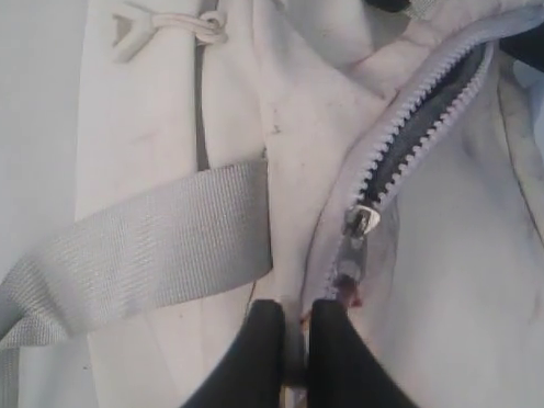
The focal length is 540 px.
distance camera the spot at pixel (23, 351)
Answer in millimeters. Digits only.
253
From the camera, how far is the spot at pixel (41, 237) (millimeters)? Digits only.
261
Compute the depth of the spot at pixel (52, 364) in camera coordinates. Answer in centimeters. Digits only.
26.0
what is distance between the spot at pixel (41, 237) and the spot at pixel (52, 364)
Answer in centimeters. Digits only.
6.0
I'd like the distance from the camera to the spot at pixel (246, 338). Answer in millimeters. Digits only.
96
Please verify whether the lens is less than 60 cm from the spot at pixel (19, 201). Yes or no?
Yes.
